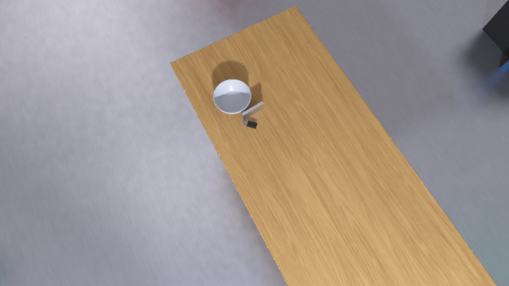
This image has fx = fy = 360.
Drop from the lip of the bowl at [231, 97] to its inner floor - 3.7 cm
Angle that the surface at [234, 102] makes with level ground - 0 deg
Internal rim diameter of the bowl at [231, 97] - 11.8 cm
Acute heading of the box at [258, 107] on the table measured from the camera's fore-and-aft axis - 60 deg
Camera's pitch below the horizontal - 70 deg
